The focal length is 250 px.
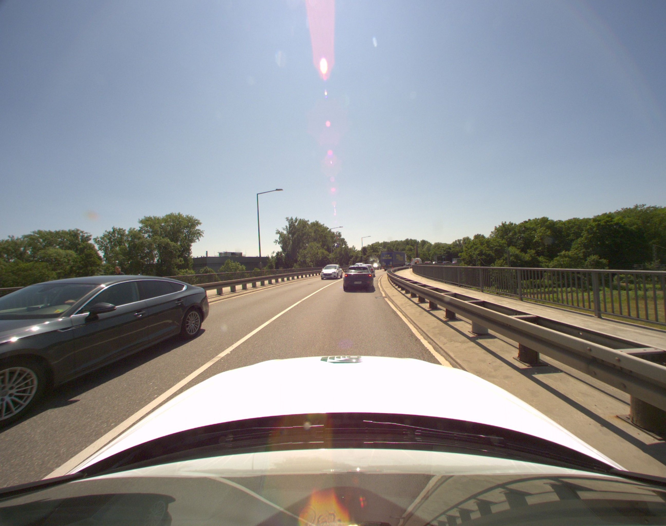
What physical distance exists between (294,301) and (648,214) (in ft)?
392

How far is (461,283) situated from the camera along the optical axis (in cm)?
1197

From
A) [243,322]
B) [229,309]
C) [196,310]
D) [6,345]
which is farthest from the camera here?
[229,309]

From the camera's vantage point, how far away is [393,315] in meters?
7.14

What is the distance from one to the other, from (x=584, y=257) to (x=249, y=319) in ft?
354

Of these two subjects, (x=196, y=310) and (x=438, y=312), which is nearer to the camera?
(x=196, y=310)

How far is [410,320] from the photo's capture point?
250 inches

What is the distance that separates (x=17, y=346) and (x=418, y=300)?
8.67 meters

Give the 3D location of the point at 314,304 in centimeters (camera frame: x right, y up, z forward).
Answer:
(-89, -161, 935)

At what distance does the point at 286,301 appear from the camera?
10.2 meters

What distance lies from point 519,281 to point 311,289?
1083cm

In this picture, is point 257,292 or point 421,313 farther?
point 257,292

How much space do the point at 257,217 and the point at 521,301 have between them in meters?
22.1

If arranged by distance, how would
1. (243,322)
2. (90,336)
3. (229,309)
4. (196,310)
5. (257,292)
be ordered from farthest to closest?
(257,292) → (229,309) → (243,322) → (196,310) → (90,336)

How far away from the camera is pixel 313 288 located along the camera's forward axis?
52.7 ft

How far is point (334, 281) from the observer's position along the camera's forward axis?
72.4 ft

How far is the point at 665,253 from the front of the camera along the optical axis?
78.4 metres

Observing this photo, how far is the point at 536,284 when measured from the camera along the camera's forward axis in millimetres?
6821

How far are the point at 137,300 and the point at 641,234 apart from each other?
386 ft

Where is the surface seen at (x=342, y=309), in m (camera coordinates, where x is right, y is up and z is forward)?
(0.17, -1.57, 8.35)

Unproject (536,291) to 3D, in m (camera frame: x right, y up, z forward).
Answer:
(5.37, -0.79, 6.73)

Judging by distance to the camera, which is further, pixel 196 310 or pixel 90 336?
pixel 196 310

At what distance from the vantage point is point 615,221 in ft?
250
